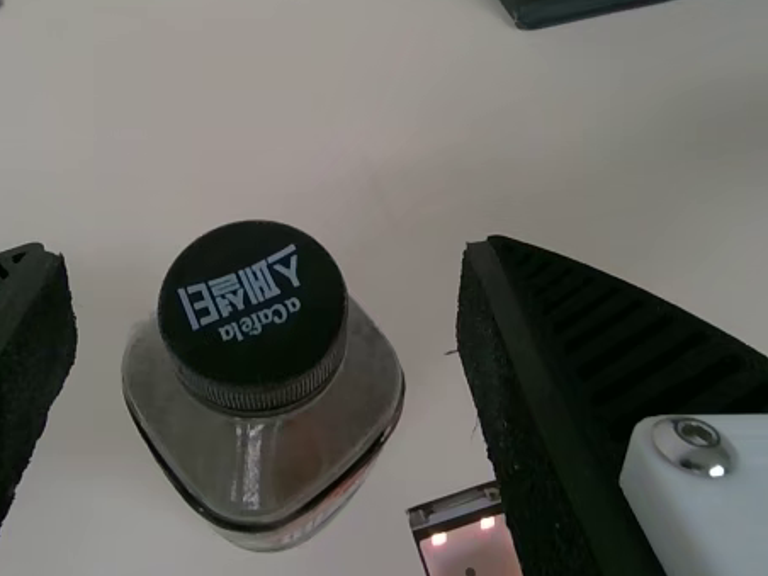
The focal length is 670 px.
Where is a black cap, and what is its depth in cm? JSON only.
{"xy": [252, 294], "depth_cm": 13.9}
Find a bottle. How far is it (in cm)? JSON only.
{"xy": [264, 386], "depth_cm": 12.9}
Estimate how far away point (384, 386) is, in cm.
16.6
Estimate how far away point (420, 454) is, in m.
0.281
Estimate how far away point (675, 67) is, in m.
0.403
